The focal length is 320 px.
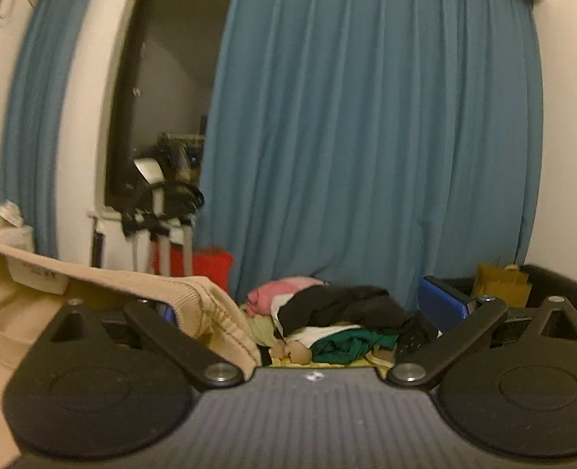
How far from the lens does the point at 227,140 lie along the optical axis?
51.93 inches

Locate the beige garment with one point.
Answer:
[207, 302]

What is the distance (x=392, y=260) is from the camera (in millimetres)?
1412

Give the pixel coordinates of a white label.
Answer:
(36,272)

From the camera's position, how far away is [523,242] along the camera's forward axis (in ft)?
4.666

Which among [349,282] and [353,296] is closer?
[353,296]

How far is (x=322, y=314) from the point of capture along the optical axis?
1.035 m

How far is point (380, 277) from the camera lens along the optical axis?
1432 millimetres

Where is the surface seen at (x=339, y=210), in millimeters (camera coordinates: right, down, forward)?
(224, -104, 1397)

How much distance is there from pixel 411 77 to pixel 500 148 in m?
0.593

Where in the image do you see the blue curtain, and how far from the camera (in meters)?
[376, 129], 1.289 meters

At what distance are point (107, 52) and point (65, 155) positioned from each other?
0.624m

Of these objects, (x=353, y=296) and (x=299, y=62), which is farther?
(x=299, y=62)

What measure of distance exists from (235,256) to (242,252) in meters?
0.036

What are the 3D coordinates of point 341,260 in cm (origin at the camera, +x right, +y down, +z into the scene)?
(23.6, 11.8, 142.8)

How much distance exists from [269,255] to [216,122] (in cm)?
61.8

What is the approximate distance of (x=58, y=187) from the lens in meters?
1.490

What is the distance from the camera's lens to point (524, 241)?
1422mm

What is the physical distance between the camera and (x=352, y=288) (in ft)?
3.564

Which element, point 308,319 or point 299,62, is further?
point 299,62
